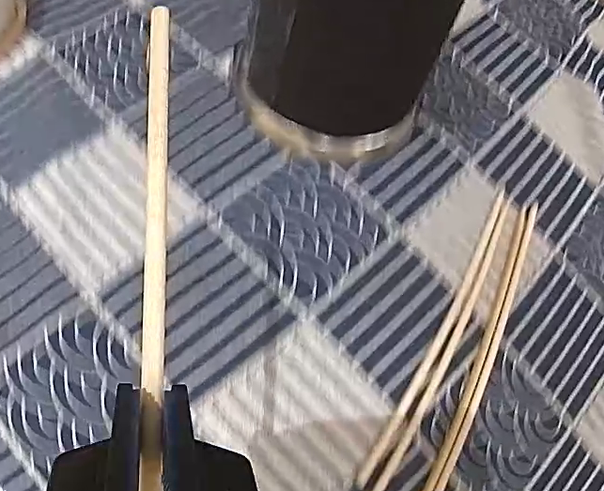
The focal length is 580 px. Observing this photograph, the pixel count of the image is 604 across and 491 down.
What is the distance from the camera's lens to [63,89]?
0.311 m

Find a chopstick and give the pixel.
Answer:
[154,232]

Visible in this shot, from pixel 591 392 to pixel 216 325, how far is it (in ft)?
0.725

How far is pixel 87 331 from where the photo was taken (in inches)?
10.11

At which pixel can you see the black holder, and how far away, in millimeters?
(369,0), 230 millimeters

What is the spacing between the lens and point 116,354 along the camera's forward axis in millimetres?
256

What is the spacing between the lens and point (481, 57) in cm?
39.3

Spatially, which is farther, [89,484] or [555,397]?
[555,397]

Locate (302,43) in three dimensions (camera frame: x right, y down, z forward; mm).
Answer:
(3, -95, 263)

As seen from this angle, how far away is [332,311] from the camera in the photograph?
0.288m

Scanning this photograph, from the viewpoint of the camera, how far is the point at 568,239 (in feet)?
1.119

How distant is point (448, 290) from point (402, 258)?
0.031 meters

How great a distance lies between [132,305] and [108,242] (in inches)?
1.42

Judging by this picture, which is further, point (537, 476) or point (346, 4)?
point (537, 476)

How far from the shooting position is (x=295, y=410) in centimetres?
26.3

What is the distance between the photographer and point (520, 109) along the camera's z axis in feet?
1.243

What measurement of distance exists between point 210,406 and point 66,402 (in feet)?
0.220

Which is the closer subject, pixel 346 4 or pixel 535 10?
pixel 346 4

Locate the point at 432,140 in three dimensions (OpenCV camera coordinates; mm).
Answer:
(83, -64, 349)
